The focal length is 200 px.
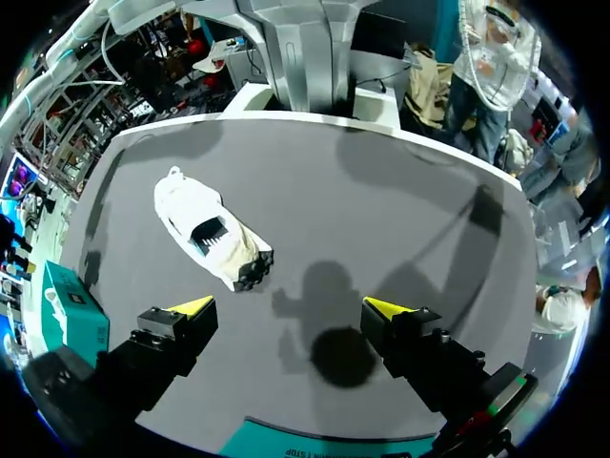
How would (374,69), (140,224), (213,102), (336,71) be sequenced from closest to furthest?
(140,224) → (336,71) → (374,69) → (213,102)

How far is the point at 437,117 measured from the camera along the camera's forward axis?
1.011 m

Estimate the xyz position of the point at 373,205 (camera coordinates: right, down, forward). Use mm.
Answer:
(129, -40, 335)

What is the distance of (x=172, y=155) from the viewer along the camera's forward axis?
44.5 centimetres

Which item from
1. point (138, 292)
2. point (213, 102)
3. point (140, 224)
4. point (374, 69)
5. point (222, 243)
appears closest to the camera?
point (222, 243)

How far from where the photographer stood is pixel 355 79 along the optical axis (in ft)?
2.619

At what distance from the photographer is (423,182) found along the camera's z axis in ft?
1.122

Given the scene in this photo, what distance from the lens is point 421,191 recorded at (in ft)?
1.101

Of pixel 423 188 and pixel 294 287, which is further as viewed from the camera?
pixel 423 188

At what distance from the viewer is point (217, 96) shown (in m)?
1.674

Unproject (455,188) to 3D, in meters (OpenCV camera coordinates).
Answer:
(0.335, -0.086, 0.331)

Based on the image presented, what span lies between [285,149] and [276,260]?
23.1cm

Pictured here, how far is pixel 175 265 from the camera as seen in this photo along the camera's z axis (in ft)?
1.080

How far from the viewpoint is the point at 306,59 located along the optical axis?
48.1 centimetres

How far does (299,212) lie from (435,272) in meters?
0.258

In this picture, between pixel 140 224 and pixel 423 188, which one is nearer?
pixel 423 188

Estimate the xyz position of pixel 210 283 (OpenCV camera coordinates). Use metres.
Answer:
(-0.151, 0.094, 0.312)

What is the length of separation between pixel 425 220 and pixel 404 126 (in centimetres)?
104.6

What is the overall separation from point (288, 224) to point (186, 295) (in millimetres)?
225

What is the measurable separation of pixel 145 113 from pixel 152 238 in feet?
9.452

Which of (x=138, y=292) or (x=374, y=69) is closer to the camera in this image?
(x=138, y=292)

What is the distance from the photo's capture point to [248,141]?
1.382ft

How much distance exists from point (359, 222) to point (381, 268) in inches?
3.30
